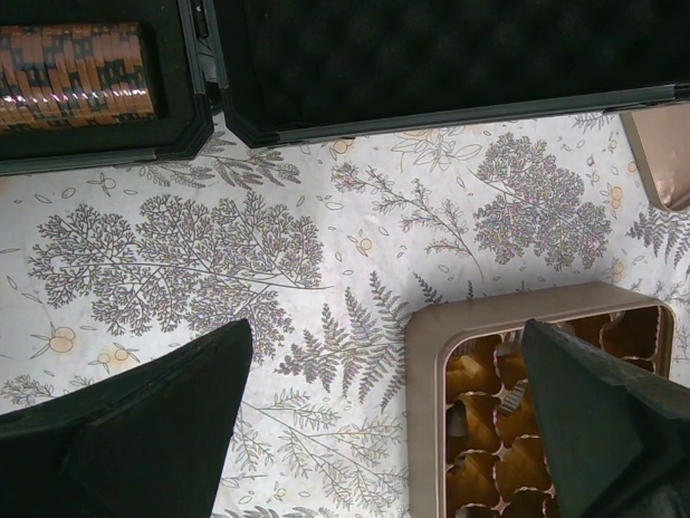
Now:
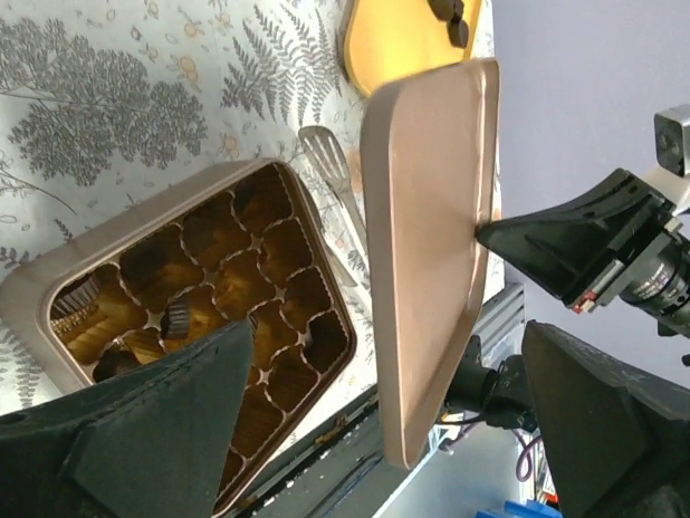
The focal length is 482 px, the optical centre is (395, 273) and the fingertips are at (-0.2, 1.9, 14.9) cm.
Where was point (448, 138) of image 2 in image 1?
out of view
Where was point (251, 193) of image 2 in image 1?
[622, 321]
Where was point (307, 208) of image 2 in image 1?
[667, 356]
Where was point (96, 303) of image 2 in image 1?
[464, 355]
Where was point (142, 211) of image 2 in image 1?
[530, 300]
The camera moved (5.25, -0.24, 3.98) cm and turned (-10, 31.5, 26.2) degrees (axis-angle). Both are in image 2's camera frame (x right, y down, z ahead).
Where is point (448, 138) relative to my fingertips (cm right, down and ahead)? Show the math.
Same point in image 1: out of view, so can't triangulate
Estimated depth ≈ 24.8 cm
Right of the camera = (x − centre x) × depth / focal length = (448 − 395) × 24.8 / 482 = 2.7 cm
Down from the camera = (y − centre y) × depth / focal length = (138 − 273) × 24.8 / 482 = -6.9 cm
Offset = (right, down, depth) − fingertips = (2.7, -6.9, 24.8) − (-0.2, 1.9, 14.9) = (2.9, -8.8, 9.9) cm
Is that point where the fingertips would close? no
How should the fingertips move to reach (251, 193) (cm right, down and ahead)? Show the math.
Same point in image 1: (622, 321)
Lens distortion: small
Corrected for the turn = (622, 321) rotated by (10, -31.5, -26.2) degrees = (330, 198)
Disparity in x = 330 − 251 = 79 px
Pixels from centre = 330 − 395 = -65 px
Depth = (focal length × move right − pixels from centre × move ahead) / disparity = (482 × 5.25 − (-65) × 3.98) / 79 = (2530.5 − (-258.7)) / 79 = 2789.2 / 79 = 35.3 cm
Right of the camera = (x − centre x) × depth / focal length = (251 − 395) × 35.3 / 482 = -10.5 cm
Down from the camera = (y − centre y) × depth / focal length = (193 − 273) × 35.3 / 482 = -5.9 cm
Offset = (right, down, depth) − fingertips = (-10.5, -5.9, 35.3) − (-0.2, 1.9, 14.9) = (-10.3, -7.8, 20.4) cm
Is that point where the fingertips would close? no
